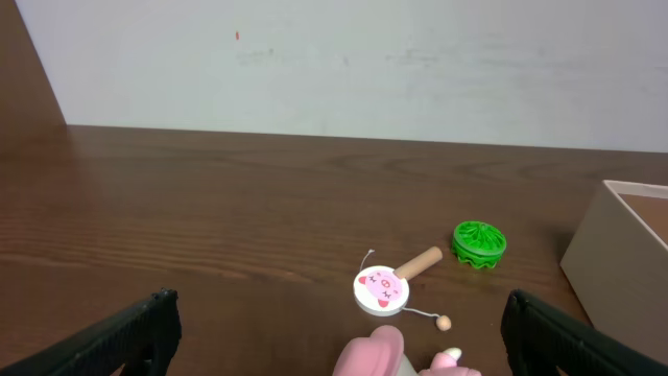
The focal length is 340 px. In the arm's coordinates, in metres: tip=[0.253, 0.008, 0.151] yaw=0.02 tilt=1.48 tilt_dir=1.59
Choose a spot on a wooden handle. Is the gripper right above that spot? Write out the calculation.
Wooden handle: at (430, 256)
Going straight down, the gripper lands: below the picture
Gap right in the picture ≈ 0.098 m
Gap up in the picture ≈ 0.192 m
Picture right, in the arm's axes = (cos(yaw), sin(yaw)) = (cos(0.02), sin(0.02)) = (1.000, 0.020)
Picture up, in the arm's axes = (-sin(yaw), cos(yaw)) = (-0.020, 1.000)
Move = gap right × picture right + gap up × picture up = 0.098 × (1.000, 0.020) + 0.192 × (-0.020, 1.000) = (0.094, 0.194) m
Target = tip + move = (0.253, 0.008) + (0.094, 0.194) = (0.347, 0.202) m
Distance to move = √(0.094² + 0.194²) = 0.216 m
Lined up (within 0.02 m)? 0.216 ≥ 0.02, so no
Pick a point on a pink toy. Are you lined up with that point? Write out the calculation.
Pink toy: at (372, 356)
Going straight down, the gripper lands: below the picture
Gap right in the picture ≈ 0.025 m
Gap up in the picture ≈ 0.058 m
Picture right, in the arm's axes = (cos(yaw), sin(yaw)) = (cos(0.02), sin(0.02)) = (1.000, 0.020)
Picture up, in the arm's axes = (-sin(yaw), cos(yaw)) = (-0.020, 1.000)
Move = gap right × picture right + gap up × picture up = 0.025 × (1.000, 0.020) + 0.058 × (-0.020, 1.000) = (0.024, 0.059) m
Target = tip + move = (0.253, 0.008) + (0.024, 0.059) = (0.277, 0.067) m
Distance to move = √(0.024² + 0.059²) = 0.064 m
Lined up (within 0.02 m)? 0.064 ≥ 0.02, so no
